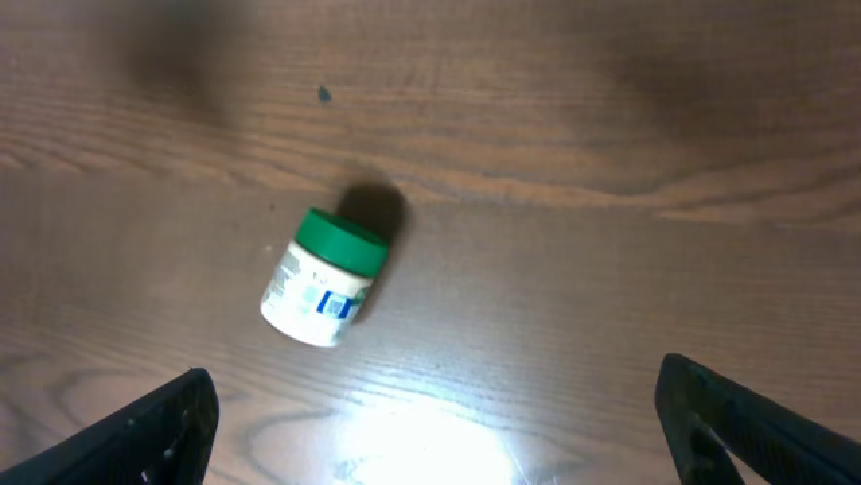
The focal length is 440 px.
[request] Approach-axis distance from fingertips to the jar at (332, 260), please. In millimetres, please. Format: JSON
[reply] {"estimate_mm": 190}
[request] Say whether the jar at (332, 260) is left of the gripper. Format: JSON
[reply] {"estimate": true}
